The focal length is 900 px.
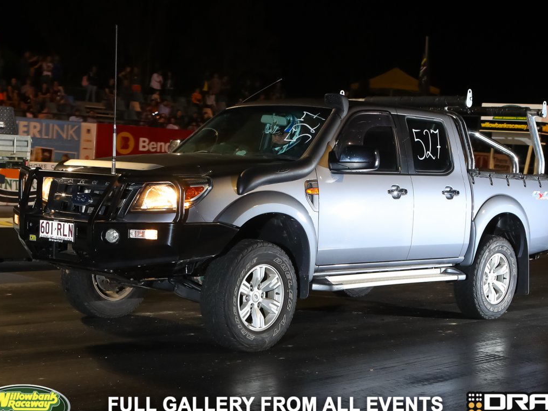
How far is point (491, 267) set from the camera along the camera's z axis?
29.6 ft

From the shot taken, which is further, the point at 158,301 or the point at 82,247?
the point at 158,301

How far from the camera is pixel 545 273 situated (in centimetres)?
1348

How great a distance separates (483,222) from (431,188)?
0.88 meters

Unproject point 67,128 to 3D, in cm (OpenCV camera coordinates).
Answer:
(-521, -196, 2285)

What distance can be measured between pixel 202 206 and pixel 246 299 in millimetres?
814

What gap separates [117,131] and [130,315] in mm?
16251

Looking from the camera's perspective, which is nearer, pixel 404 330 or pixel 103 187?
pixel 103 187

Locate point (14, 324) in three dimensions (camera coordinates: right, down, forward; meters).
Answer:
(-2.25, 1.03, 7.84)

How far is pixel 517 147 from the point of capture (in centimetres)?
2655

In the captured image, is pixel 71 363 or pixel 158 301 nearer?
pixel 71 363

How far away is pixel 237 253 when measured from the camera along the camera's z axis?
6.66m

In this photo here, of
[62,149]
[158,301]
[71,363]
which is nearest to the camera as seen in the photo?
[71,363]

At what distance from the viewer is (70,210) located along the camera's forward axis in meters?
6.83

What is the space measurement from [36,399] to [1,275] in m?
5.75

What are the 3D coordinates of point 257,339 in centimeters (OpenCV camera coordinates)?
(-13, 102, 684)

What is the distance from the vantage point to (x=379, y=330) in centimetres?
819

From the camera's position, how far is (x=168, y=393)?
570cm

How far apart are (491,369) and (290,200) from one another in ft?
6.56

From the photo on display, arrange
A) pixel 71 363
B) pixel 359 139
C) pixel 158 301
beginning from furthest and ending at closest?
pixel 158 301 > pixel 359 139 > pixel 71 363

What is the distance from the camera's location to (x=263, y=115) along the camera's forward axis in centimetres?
798

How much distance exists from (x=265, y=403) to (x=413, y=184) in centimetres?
316

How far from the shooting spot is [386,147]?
317 inches
